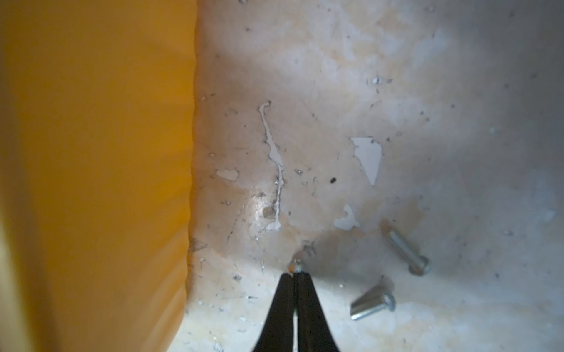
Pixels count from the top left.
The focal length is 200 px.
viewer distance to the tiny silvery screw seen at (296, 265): 0.101 m.
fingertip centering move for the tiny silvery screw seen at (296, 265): 0.001 m to the right, then 0.004 m up.
